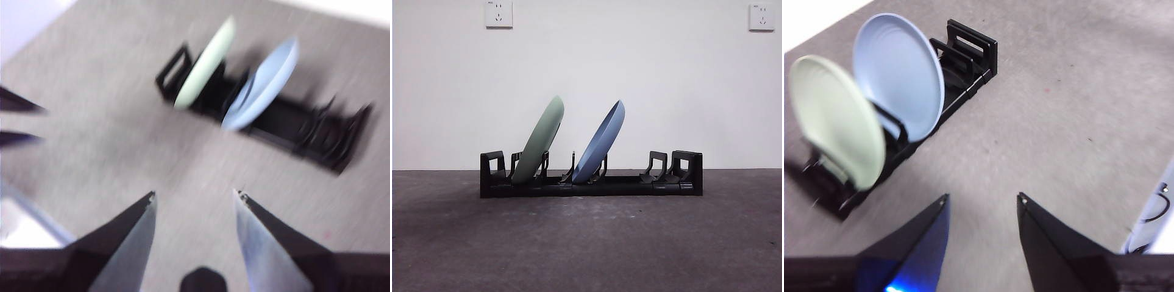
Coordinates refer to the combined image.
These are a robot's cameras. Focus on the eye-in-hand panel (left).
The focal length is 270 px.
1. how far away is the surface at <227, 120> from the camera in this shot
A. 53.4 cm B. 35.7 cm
A.
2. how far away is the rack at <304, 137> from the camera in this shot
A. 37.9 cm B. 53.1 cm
B.
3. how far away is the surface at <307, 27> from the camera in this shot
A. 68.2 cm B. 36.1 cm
A.
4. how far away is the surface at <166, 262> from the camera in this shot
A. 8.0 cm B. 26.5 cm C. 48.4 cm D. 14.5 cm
C.
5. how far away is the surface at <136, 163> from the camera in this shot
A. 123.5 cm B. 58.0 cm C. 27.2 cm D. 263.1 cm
B.
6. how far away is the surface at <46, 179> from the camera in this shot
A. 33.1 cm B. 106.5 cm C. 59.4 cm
C.
